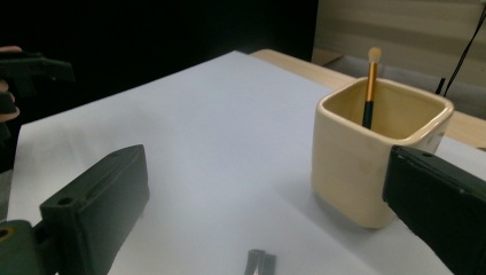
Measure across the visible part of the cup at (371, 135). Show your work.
Actual size ≈ 12.9 cm
Endpoints: (329, 203), (403, 85)
Size in pixels = sqrt((403 - 329)^2 + (203 - 85)^2) = 139 px
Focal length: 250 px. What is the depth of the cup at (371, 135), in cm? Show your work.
Distance = focal length * actual size / size in pixels = 250 * 12.9 / 139 = 23.2 cm
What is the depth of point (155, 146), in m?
0.374
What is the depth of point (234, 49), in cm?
104.6
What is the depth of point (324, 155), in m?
0.222
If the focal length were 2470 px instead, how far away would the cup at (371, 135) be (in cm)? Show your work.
Distance = focal length * actual size / size in pixels = 2470 * 12.9 / 139 = 229.2 cm
